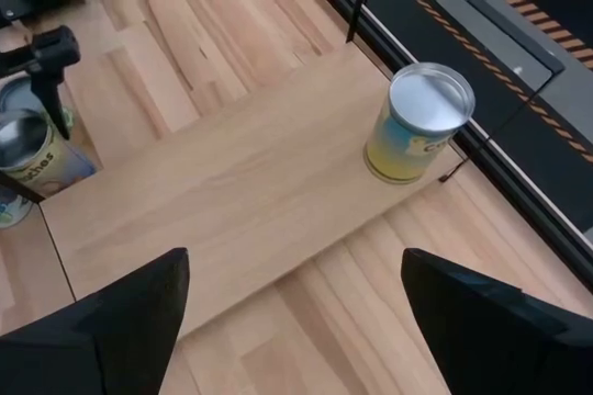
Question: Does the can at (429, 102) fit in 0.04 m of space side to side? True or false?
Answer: false

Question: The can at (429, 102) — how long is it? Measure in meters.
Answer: about 0.115 m

